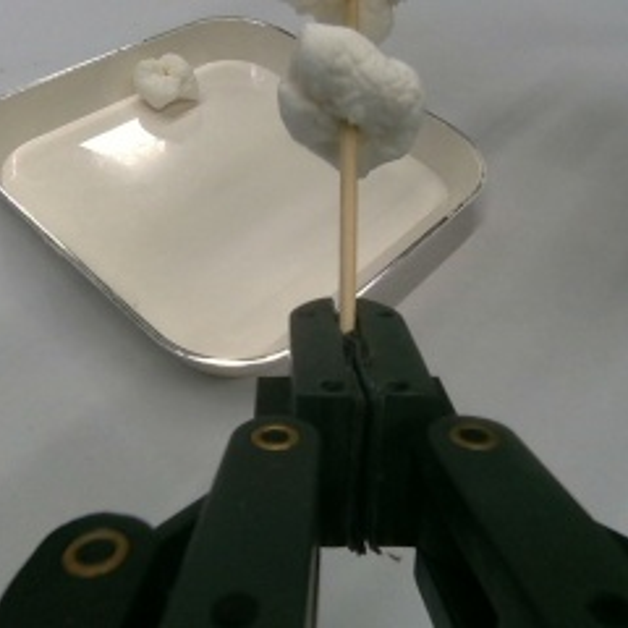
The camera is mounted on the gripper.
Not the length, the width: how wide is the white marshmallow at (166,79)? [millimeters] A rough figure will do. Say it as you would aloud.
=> twenty-four millimetres
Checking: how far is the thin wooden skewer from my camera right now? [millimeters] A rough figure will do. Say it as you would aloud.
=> one hundred fifteen millimetres
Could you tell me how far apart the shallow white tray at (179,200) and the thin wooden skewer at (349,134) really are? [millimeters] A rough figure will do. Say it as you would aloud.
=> one hundred seven millimetres
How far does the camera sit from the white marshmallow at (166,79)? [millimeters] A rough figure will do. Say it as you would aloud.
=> two hundred thirty millimetres
